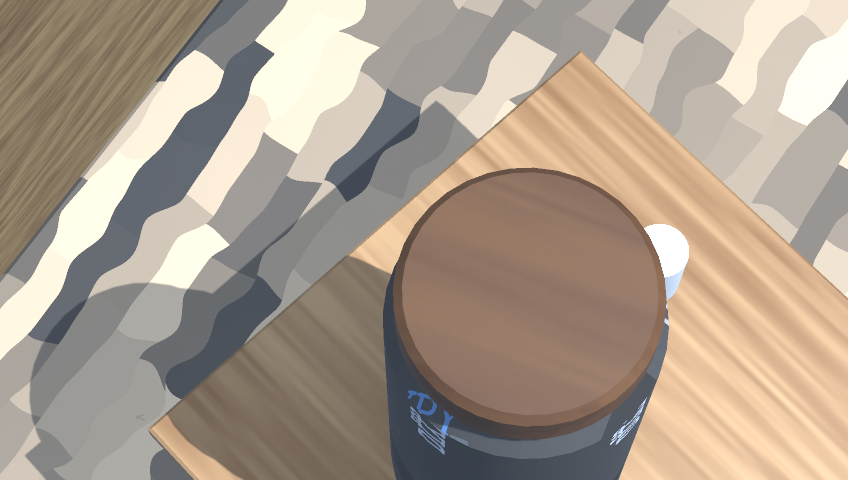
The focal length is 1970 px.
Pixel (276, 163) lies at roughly 71.2 cm from the camera.
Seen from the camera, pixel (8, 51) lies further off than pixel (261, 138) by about 89.6 cm.
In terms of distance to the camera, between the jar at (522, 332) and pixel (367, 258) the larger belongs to pixel (367, 258).
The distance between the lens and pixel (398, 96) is 72.1 cm.
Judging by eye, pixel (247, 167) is 71.2 cm from the camera.
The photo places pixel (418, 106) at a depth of 72.0 cm.
